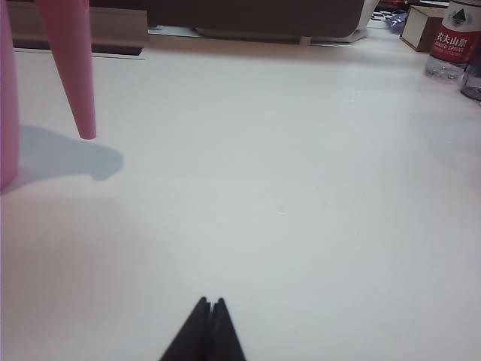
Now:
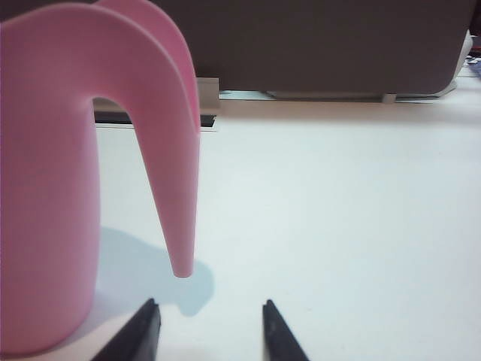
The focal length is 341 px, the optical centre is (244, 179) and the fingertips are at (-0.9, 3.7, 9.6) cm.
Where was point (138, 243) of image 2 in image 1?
[57, 135]
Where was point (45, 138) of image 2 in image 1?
out of view
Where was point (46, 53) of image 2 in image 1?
out of view
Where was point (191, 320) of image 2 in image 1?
[101, 182]
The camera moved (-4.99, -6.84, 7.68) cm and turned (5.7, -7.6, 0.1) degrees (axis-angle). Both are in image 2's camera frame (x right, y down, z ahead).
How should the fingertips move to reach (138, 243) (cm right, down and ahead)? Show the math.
Same point in image 1: (57, 135)
Lens distortion: small
Corrected for the turn = (57, 135) rotated by (-5.7, 7.6, -0.1) degrees = (113, 171)
Disparity in y = 171 - 243 = -72 px
Pixels from centre = 171 - 179 = -8 px
Depth = (focal length * move down - pixels from centre * move ahead) / disparity = (341 * (-6.84) - (-8) * 7.68) / (-72) = (-2332.44 - (-61.44)) / (-72) = -2271 / (-72) = 31.5 cm
Right of the camera = (x - centre x) * depth / focal length = (138 - 244) * 31.5 / 341 = -9.8 cm
Down from the camera = (y - centre y) * depth / focal length = (243 - 179) * 31.5 / 341 = 5.9 cm
Offset = (right, down, depth) - fingertips = (-9.8, 5.9, 31.5) - (-0.9, 3.7, 9.6) = (-8.9, 2.2, 21.9) cm
Between the fingers? no
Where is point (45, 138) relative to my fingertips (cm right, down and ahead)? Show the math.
Same point in image 1: out of view, so can't triangulate
Depth by eye: about 15.8 cm
Right of the camera = (x - centre x) * depth / focal length = (45 - 244) * 15.8 / 341 = -9.2 cm
Down from the camera = (y - centre y) * depth / focal length = (138 - 179) * 15.8 / 341 = -1.9 cm
Offset = (right, down, depth) - fingertips = (-9.2, -1.9, 15.8) - (-0.9, 3.7, 9.6) = (-8.3, -5.6, 6.2) cm
Between the fingers? no
